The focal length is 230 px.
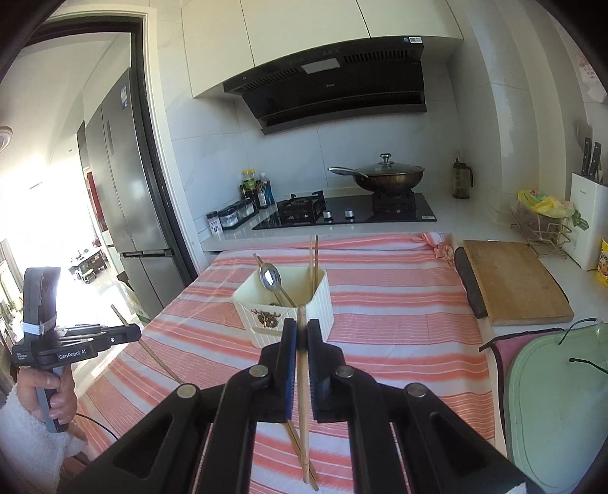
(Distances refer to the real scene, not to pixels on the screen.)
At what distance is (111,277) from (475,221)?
541.8 cm

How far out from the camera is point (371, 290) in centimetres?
55.2

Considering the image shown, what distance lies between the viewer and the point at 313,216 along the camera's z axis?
100.1 cm

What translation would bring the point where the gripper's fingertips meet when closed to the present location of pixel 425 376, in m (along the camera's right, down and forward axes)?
(0.204, 0.149, 0.182)

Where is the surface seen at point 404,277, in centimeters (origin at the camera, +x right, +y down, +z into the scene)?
(27.1, 3.9, 56.5)

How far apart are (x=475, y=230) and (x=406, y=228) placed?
0.24 metres

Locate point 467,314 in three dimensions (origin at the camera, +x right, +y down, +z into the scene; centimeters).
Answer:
(35.0, 10.9, 38.8)

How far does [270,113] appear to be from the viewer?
1039 millimetres

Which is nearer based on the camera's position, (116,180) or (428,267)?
(428,267)

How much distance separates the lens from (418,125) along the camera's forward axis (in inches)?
36.55

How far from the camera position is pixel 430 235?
0.63 metres

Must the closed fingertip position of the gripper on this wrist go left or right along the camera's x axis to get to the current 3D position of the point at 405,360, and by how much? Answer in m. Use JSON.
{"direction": "right", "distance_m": 0.184}

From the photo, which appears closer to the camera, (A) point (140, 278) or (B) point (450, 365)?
(B) point (450, 365)

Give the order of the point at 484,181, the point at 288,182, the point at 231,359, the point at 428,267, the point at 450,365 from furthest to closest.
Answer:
1. the point at 288,182
2. the point at 484,181
3. the point at 428,267
4. the point at 231,359
5. the point at 450,365

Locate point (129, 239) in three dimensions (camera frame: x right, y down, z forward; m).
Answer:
(-1.108, -0.151, 1.219)

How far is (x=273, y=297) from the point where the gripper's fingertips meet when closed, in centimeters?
39.1

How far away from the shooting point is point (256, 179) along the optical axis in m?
1.30

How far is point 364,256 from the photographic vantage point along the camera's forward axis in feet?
2.31

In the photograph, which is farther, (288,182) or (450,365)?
(288,182)

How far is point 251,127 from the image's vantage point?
1.24 m

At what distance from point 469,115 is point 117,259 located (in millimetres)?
3173

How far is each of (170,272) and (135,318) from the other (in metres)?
1.85

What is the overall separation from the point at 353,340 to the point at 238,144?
1.31 meters

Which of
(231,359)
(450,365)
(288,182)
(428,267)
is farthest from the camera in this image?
(288,182)

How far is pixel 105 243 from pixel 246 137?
2.32 meters

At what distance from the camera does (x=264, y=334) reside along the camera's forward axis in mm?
428

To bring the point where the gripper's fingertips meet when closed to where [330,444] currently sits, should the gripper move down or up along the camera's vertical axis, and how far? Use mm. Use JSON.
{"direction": "down", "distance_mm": 220}
